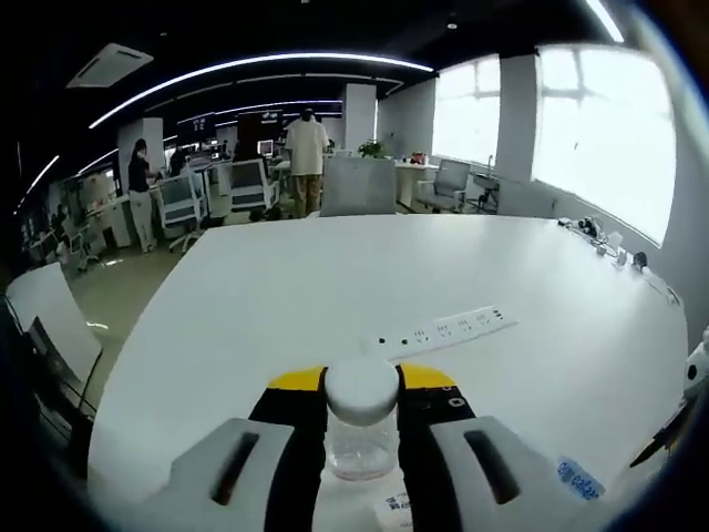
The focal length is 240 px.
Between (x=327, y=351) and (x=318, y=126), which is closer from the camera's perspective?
(x=327, y=351)

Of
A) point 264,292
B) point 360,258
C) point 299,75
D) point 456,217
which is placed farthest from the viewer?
point 299,75

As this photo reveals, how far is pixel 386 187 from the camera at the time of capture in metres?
1.409

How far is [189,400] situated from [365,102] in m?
5.873

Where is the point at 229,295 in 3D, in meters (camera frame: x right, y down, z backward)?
(-0.260, 0.062, -0.405)

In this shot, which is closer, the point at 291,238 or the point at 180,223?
the point at 291,238

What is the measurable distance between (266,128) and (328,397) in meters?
3.295

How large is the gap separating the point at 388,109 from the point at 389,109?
0.068 m

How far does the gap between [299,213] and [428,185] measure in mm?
1662

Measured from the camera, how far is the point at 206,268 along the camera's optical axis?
485mm

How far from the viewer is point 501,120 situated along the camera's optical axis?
7.144 feet

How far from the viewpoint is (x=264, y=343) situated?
0.312 meters

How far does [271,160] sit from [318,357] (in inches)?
122.20

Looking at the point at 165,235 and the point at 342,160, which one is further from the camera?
the point at 165,235

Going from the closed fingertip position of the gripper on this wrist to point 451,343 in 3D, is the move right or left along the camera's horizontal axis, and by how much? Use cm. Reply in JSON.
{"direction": "right", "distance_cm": 13.8}

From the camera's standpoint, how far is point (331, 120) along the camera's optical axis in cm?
498.1

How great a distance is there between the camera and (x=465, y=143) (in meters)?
3.070

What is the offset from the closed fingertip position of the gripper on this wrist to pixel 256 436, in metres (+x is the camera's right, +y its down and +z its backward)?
(-0.030, 0.003, 0.072)

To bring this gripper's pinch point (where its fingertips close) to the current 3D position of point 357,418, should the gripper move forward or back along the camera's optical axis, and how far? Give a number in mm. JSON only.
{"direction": "back", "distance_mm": 35}

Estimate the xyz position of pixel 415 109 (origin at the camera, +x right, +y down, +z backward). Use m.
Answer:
(1.169, -3.353, -4.179)

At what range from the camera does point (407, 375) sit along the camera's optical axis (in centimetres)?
9.8

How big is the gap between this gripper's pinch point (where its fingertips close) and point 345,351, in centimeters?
20.0

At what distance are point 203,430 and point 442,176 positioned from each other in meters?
3.112

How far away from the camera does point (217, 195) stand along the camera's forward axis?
4181mm

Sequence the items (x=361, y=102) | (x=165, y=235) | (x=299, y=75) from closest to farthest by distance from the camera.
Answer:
(x=165, y=235) → (x=299, y=75) → (x=361, y=102)

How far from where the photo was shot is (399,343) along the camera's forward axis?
32.7 cm

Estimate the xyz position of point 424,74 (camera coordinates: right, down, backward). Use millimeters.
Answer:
(1245, -3748, -3391)
